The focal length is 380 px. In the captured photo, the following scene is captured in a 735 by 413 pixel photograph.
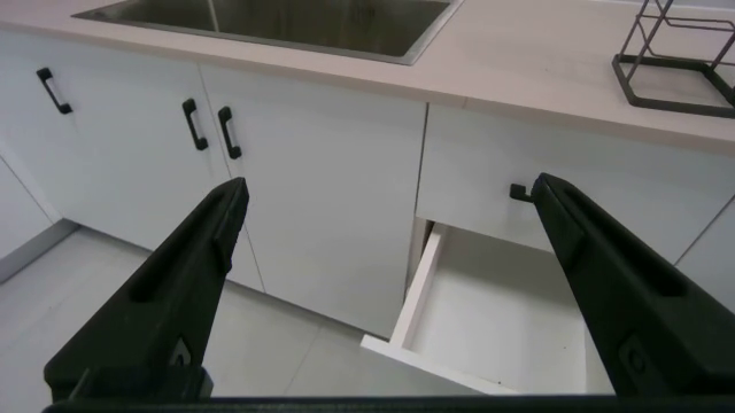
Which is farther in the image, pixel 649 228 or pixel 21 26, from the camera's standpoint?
pixel 21 26

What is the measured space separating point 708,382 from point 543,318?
2.343 ft

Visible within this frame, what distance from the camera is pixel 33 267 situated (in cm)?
116.3

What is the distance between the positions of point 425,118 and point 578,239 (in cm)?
44.3

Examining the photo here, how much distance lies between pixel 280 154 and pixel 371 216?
196 millimetres

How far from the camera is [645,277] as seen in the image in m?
0.088

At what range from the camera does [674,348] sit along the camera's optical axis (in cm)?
7.2

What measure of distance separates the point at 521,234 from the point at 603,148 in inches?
7.01

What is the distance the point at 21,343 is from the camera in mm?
1010

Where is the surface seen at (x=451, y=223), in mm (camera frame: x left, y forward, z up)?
(-140, 624, -17)

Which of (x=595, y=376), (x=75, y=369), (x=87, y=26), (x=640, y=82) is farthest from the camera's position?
(x=87, y=26)

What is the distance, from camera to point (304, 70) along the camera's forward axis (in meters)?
0.527

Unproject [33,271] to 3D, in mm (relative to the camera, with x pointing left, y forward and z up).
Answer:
(1036, 1154, -181)

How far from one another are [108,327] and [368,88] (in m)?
0.481

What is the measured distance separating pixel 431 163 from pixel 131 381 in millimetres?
531

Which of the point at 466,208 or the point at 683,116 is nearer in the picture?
the point at 683,116

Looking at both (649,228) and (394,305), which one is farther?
(394,305)

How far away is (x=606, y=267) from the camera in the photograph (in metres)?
0.094

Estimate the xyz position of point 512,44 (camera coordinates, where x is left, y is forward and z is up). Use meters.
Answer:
(-0.246, 0.631, 0.286)

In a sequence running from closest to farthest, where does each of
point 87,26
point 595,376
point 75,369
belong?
point 75,369 → point 595,376 → point 87,26

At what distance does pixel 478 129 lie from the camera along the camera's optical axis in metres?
0.505

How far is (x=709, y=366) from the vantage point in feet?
0.215

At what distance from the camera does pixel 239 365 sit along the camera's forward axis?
3.170 feet
